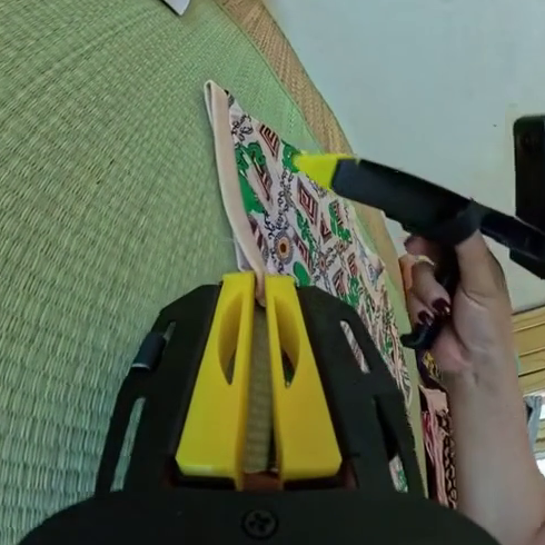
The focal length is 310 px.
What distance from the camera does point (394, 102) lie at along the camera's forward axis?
88.3 cm

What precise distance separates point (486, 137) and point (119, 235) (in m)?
1.225

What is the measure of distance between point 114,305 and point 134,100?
161mm

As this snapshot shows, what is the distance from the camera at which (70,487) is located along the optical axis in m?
0.103

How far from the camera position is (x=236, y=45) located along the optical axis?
16.62 inches

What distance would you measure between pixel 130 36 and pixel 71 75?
9.8 cm

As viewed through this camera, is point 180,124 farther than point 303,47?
No

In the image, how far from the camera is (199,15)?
34.6 cm

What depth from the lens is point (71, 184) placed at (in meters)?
0.151

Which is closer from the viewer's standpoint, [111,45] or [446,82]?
[111,45]

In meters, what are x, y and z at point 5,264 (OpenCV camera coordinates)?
(-0.120, -0.005, 0.109)

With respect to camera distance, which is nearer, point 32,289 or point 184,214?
point 32,289

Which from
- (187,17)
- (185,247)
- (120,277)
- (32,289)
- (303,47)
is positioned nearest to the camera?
(32,289)

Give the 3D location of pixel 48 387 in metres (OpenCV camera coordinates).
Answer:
(-0.102, 0.051, 0.113)

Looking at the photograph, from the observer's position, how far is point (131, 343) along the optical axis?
16.1 cm

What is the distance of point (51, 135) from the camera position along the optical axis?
0.467 ft

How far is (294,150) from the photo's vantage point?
490 millimetres

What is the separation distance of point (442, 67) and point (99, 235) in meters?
1.031

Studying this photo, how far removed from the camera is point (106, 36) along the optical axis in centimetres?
19.1

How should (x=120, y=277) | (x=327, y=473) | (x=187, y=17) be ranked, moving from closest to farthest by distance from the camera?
(x=327, y=473) → (x=120, y=277) → (x=187, y=17)

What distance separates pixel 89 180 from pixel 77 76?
83 mm

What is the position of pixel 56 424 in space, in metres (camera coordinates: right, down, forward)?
(-0.098, 0.068, 0.110)

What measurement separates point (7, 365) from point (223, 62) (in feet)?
1.375
